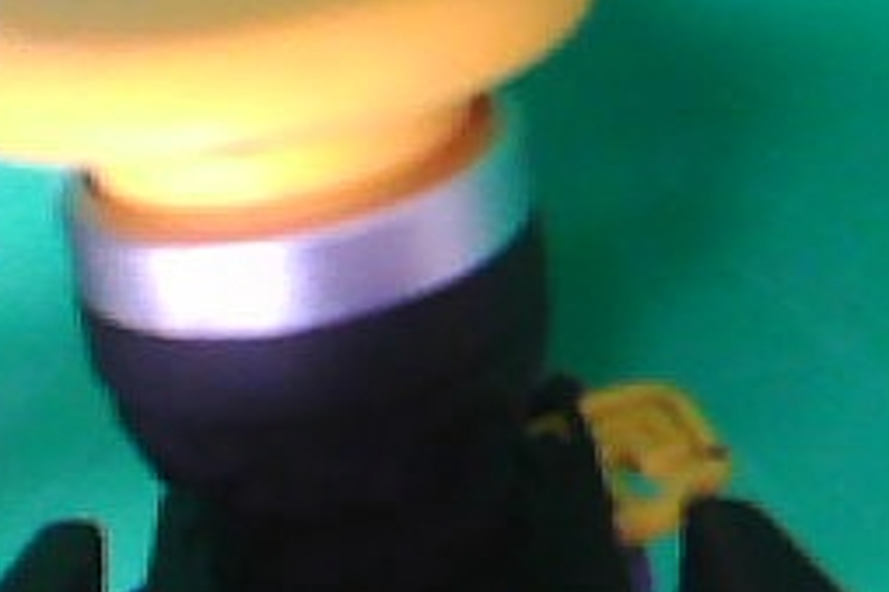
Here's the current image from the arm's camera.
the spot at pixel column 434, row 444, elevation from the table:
0.045 metres
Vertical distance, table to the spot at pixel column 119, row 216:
0.040 metres
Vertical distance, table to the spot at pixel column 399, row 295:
0.045 metres
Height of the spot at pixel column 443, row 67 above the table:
0.041 metres
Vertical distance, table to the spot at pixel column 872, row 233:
0.000 metres
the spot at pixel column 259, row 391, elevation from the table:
0.046 metres
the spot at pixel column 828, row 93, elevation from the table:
0.000 metres
